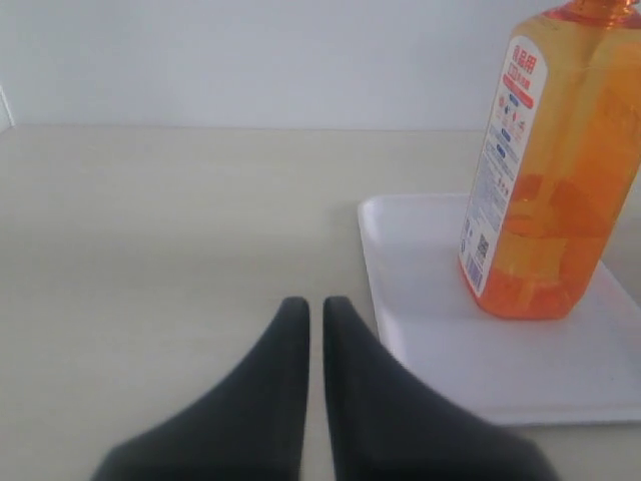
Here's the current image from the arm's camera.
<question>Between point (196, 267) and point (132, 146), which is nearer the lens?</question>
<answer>Point (196, 267).</answer>
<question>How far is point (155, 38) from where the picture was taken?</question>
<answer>60.9 cm.</answer>
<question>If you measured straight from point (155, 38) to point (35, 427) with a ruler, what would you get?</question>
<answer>46.7 cm.</answer>
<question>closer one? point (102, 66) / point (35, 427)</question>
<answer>Point (35, 427).</answer>
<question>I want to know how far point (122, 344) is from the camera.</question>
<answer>34.9 cm.</answer>
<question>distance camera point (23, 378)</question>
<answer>32.4 cm.</answer>
